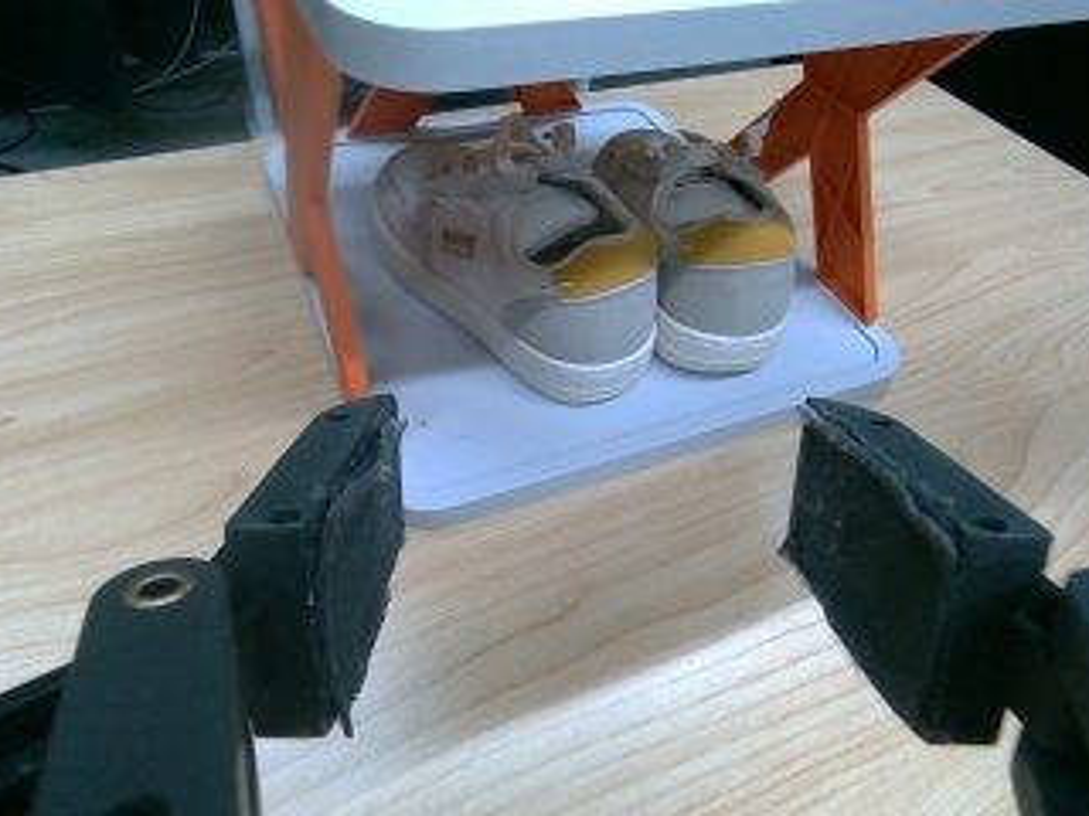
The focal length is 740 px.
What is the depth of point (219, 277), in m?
0.35
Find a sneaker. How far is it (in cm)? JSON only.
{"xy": [515, 246], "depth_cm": 27.3}
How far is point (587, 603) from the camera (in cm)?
25.2
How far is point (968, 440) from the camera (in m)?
0.32
